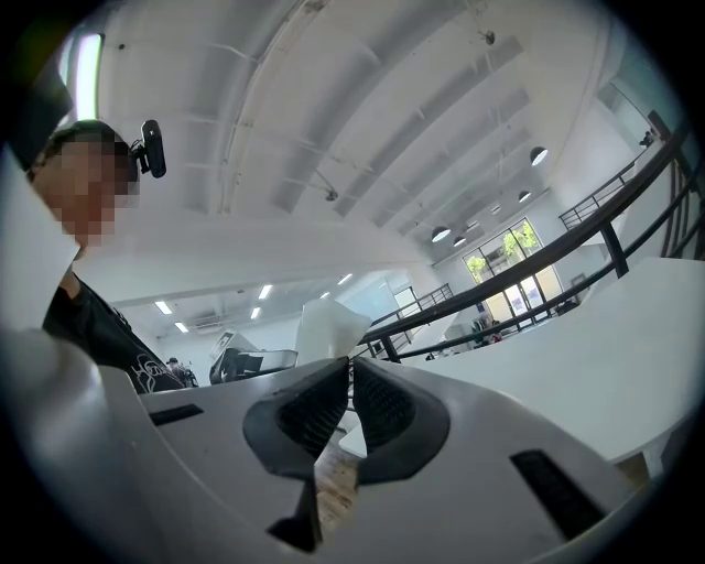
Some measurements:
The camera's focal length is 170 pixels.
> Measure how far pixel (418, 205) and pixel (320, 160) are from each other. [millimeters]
That's roughly 4348 millimeters.
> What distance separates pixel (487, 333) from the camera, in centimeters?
About 85.5 centimeters.
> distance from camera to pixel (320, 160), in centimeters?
Approximately 309.9 centimeters.
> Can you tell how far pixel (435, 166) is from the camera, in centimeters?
It's roughly 465.6 centimeters from the lens.
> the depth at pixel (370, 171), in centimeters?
Roughly 427.0 centimeters from the viewpoint.
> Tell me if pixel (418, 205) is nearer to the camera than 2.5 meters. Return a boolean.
False
